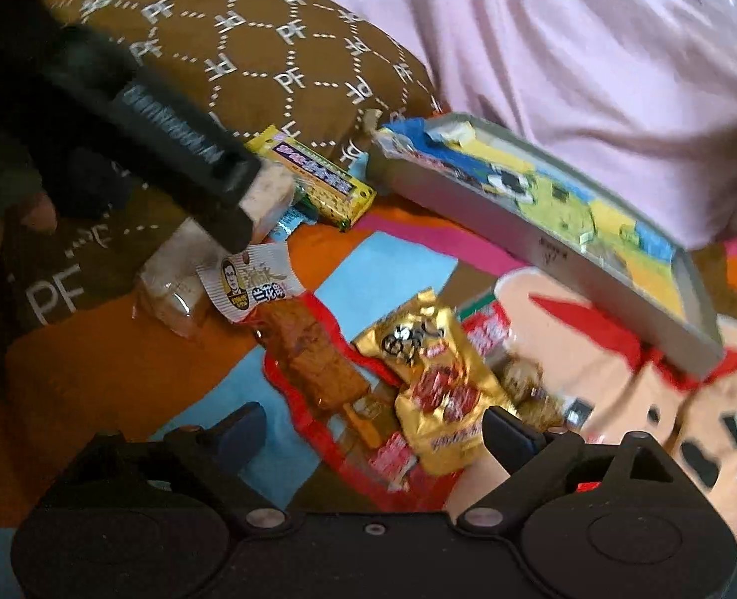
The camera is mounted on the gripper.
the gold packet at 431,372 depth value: 7.6 in.
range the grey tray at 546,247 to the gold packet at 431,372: 5.3 in.
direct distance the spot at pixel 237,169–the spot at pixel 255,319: 3.6 in.
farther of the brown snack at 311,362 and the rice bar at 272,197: The rice bar.
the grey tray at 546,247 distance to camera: 9.8 in.
